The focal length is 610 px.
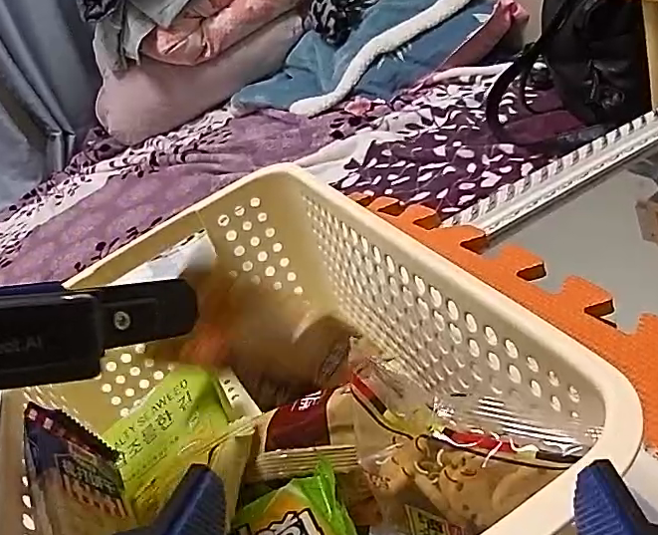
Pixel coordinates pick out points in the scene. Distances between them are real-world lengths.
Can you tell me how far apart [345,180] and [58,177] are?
3.097 feet

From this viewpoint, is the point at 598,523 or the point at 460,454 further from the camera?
the point at 460,454

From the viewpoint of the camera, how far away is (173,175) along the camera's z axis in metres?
1.14

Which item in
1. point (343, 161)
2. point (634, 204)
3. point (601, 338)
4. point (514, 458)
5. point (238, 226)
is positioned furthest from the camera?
point (343, 161)

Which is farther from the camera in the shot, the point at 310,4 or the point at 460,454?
the point at 310,4

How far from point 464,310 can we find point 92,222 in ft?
3.39

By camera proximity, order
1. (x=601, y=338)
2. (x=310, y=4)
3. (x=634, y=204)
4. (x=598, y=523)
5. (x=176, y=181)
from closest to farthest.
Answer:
(x=598, y=523) < (x=601, y=338) < (x=634, y=204) < (x=176, y=181) < (x=310, y=4)

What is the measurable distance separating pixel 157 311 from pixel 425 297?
0.330ft

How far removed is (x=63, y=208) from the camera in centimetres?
125.9

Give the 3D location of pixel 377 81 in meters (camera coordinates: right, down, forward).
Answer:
(0.086, -0.349, 1.112)

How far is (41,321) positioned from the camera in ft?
0.45

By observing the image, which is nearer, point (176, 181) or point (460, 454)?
point (460, 454)

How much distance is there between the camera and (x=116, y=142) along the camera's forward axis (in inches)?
57.33

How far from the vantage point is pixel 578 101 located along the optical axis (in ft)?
2.42

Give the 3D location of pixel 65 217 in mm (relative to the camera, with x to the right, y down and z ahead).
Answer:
(-553, -109, 1197)

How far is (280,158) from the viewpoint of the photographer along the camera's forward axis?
1015mm

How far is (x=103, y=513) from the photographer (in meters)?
0.21

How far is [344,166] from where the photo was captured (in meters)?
0.88

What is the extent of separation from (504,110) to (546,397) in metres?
0.77

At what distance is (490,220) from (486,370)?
0.28 meters

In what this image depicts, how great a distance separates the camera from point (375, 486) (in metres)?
0.17

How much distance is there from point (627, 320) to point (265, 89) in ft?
3.56

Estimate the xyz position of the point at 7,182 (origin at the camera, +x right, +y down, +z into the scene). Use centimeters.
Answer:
(-87.4, -23.8, 148.8)
